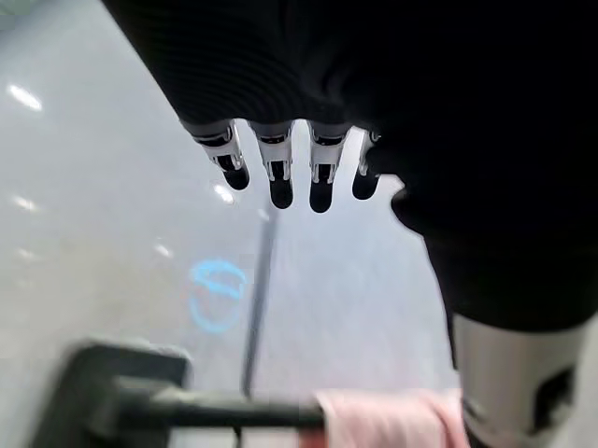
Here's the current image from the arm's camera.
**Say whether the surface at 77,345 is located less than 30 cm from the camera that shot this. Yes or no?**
Yes.

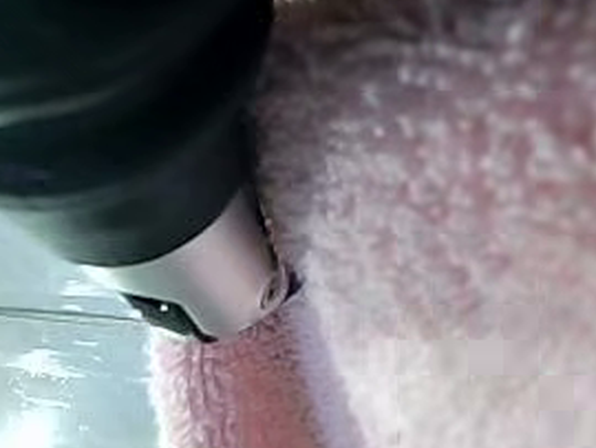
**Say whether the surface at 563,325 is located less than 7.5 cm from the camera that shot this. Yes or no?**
No.

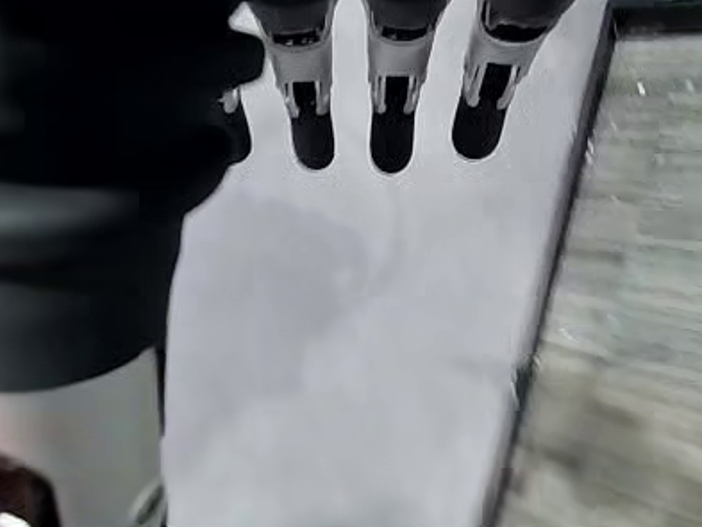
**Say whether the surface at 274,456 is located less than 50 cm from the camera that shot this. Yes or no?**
Yes.

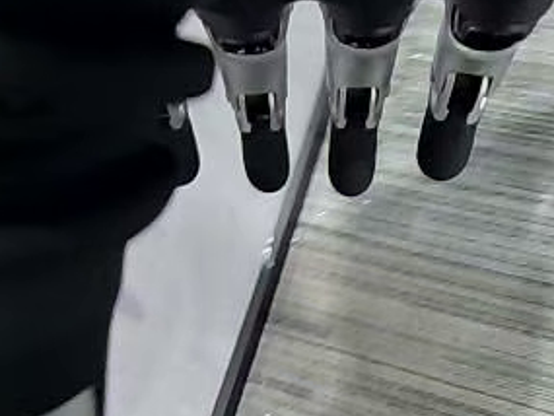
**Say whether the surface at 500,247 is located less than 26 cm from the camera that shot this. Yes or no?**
No.

